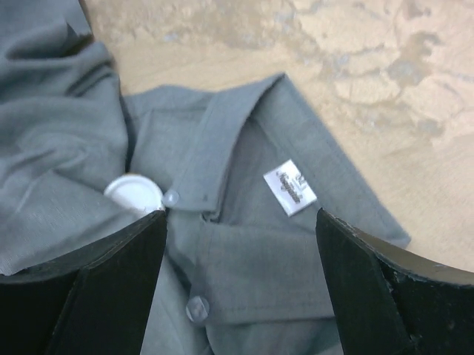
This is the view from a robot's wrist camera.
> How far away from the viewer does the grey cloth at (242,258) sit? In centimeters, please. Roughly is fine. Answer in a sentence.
From the lens, the grey cloth at (242,258) is about 16 cm away.
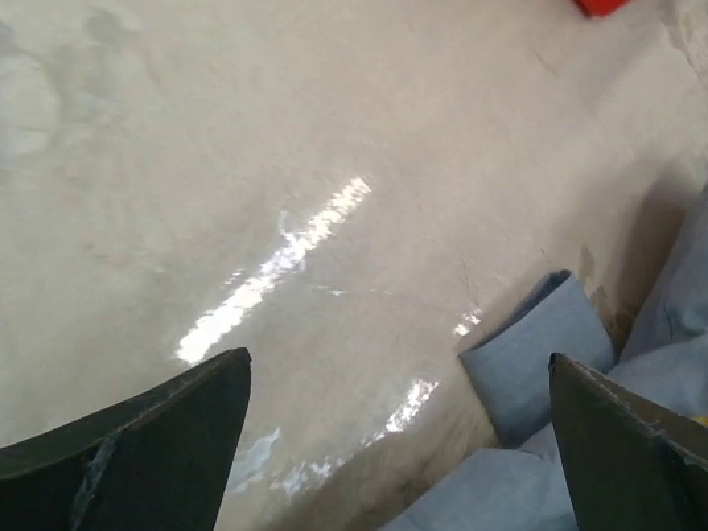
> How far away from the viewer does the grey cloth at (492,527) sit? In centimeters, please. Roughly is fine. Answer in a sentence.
From the lens, the grey cloth at (492,527) is about 22 cm away.
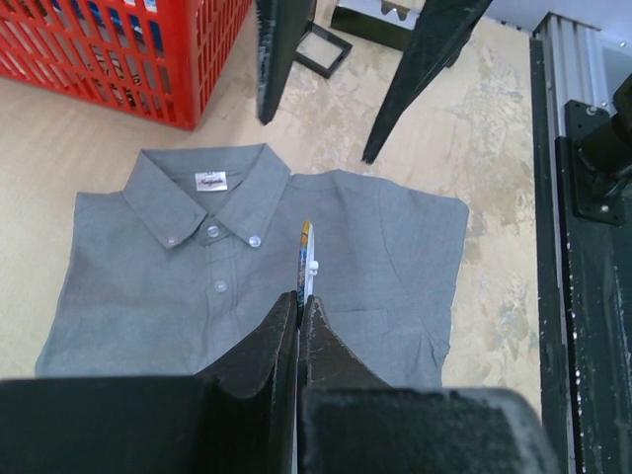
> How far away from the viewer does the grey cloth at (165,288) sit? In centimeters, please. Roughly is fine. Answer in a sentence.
From the lens, the grey cloth is about 37 cm away.
